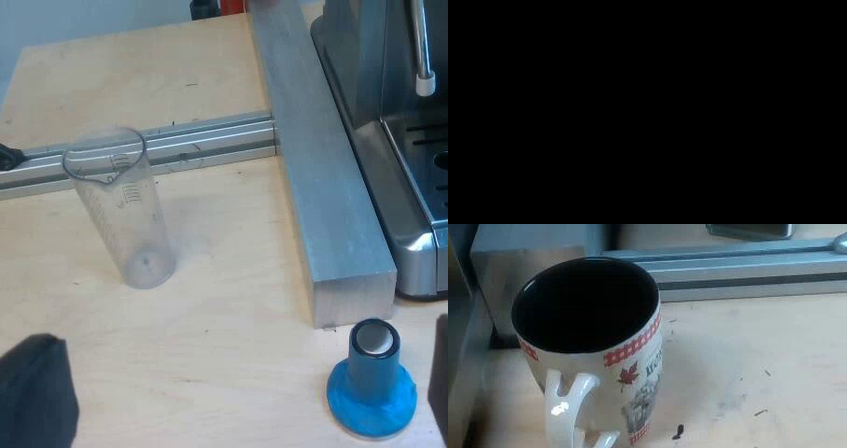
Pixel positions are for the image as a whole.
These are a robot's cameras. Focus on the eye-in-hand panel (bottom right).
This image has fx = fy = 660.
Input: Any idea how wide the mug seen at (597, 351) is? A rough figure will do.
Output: It's about 7 cm across.
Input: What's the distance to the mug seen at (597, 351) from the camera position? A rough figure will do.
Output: Roughly 34 cm.
